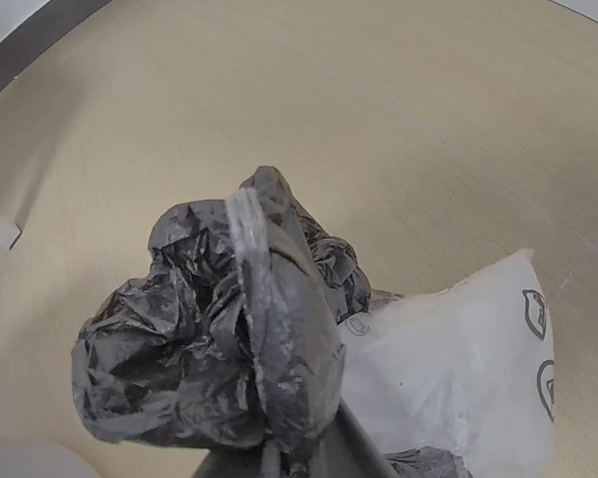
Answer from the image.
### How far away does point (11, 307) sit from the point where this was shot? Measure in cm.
26.6 cm

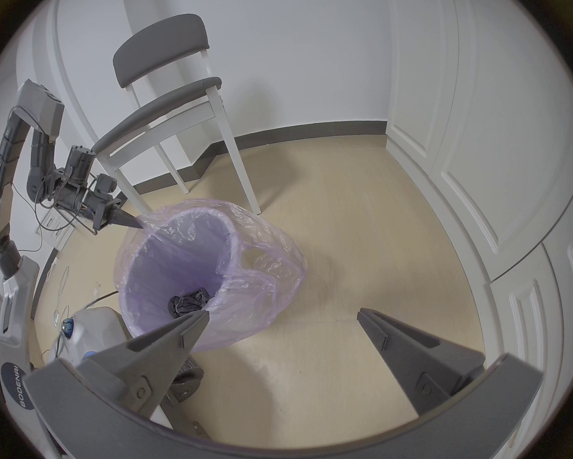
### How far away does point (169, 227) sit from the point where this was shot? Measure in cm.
26.7 cm

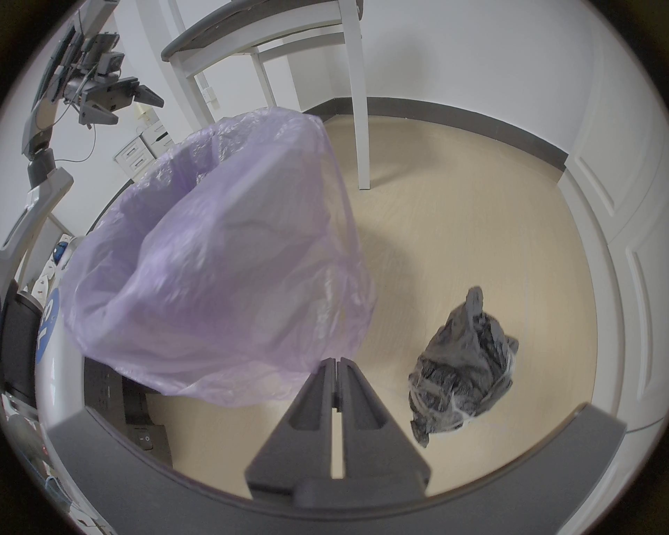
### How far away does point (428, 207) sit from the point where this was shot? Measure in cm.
35.4 cm

